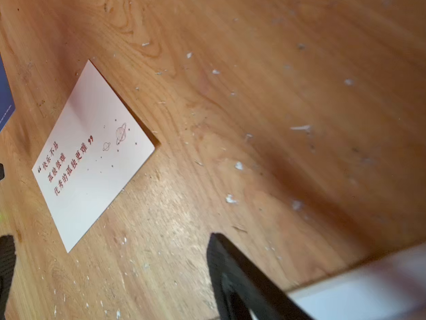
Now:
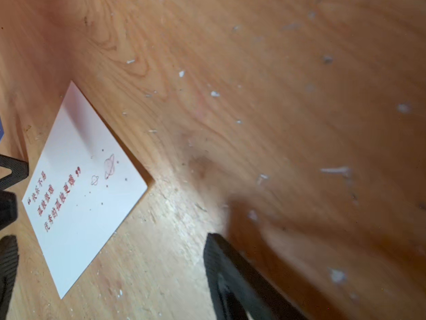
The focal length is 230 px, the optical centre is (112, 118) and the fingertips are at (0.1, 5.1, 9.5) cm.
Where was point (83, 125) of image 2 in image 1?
[96, 99]
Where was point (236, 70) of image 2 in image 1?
[233, 53]
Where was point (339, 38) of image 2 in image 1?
[309, 31]
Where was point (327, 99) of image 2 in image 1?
[299, 76]
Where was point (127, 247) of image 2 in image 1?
[133, 201]
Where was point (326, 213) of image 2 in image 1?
[292, 159]
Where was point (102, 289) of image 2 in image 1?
[108, 239]
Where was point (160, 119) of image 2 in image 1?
[169, 92]
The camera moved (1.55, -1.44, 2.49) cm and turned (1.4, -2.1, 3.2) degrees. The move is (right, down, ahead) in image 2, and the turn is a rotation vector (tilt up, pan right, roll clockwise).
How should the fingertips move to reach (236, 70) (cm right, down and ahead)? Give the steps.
In image 1: (233, 53)
Lens distortion: small, but non-square pixels can throw off triangulation
Depth: about 9.7 cm
Right of the camera = (x - centre x) * depth / focal length = (236 - 112) * 9.7 / 230 = 5.2 cm
Down from the camera = (y - centre y) * depth / focal length = (70 - 118) * 9.7 / 230 = -2.0 cm
From the fingertips = (right, down, depth) - fingertips = (5.2, -2.0, 9.7) - (0.1, 5.1, 9.5) = (5.1, -7.1, 0.2) cm
Would the fingertips close on that exact spot? no
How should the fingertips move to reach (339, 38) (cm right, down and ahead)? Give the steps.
In image 1: (309, 31)
Lens distortion: small
Corrected for the turn = (309, 31) rotated by (-1.4, 2.1, -3.2) degrees = (317, 23)
Shift in x = 317 - 339 = -22 px
Pixels from centre = 317 - 112 = 205 px
Depth = (focal length * move right - pixels from centre * move ahead) / shift = (230 * 1.55 - 205 * 2.49) / (-22) = (356.5 - 510.45) / (-22) = -153.95 / (-22) = 7.0 cm
Right of the camera = (x - centre x) * depth / focal length = (339 - 112) * 7.0 / 230 = 6.9 cm
Down from the camera = (y - centre y) * depth / focal length = (38 - 118) * 7.0 / 230 = -2.4 cm
From the fingertips = (right, down, depth) - fingertips = (6.9, -2.4, 7.0) - (0.1, 5.1, 9.5) = (6.8, -7.5, -2.5) cm
Would the fingertips close on that exact spot? no
